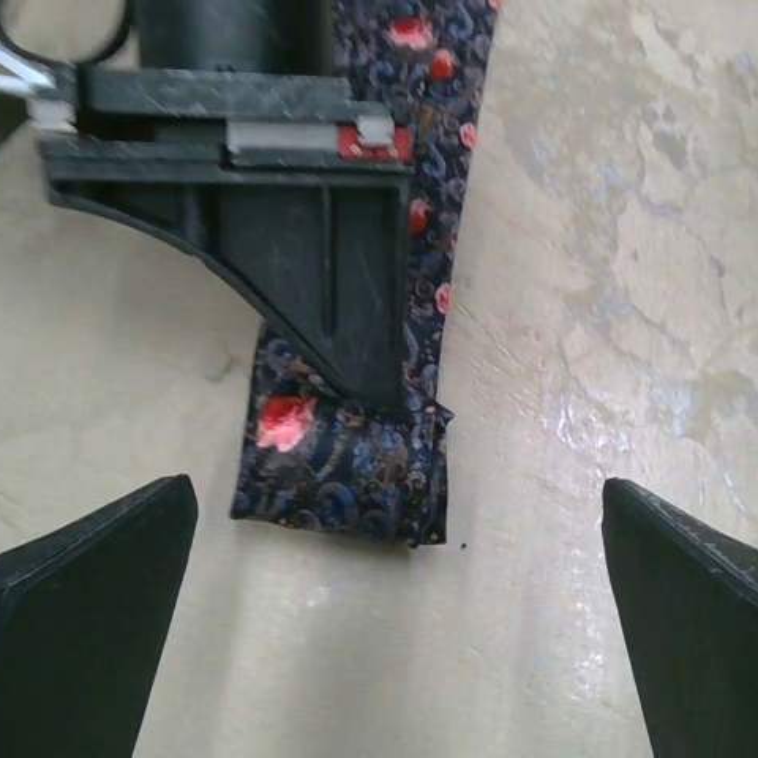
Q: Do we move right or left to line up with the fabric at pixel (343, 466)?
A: Left
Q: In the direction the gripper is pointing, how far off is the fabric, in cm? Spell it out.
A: Four centimetres
